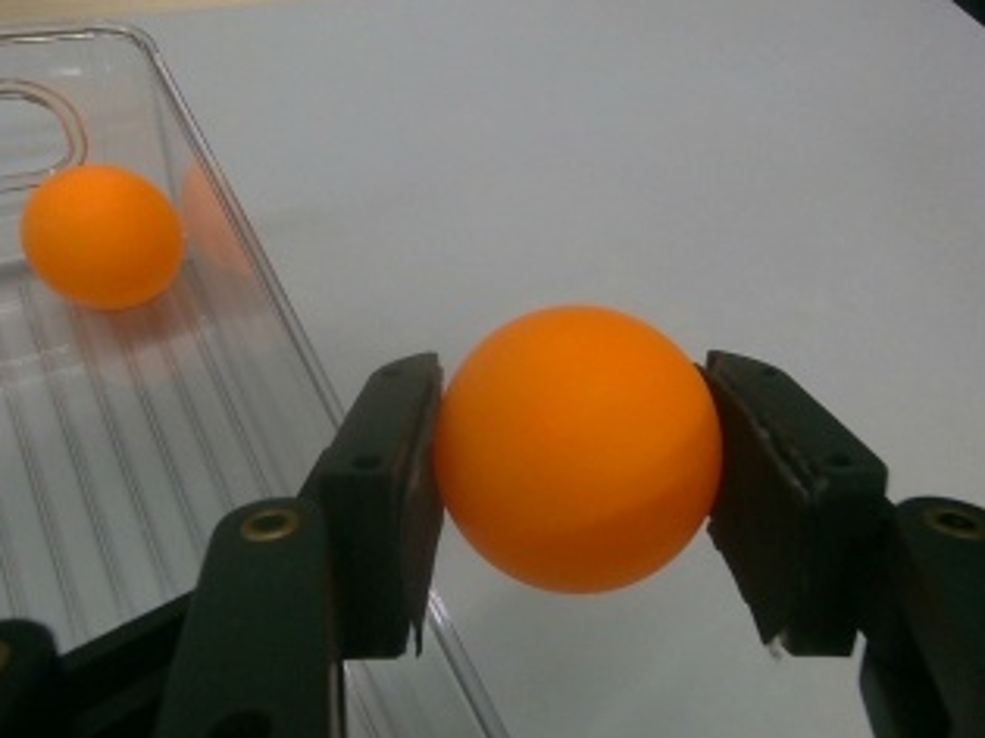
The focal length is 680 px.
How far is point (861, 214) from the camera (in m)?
0.34
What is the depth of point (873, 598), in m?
0.07
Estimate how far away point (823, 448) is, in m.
0.07
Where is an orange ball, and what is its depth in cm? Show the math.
Position in the image: (98, 232)
Opposite edges: (103, 167), (103, 308)
Size in the image = 308 − 167 = 141 px
True size ≈ 3.8 cm
Distance from the camera = focal length × true size ÷ size in the image = 680 × 3.8 ÷ 141 = 18.3 cm
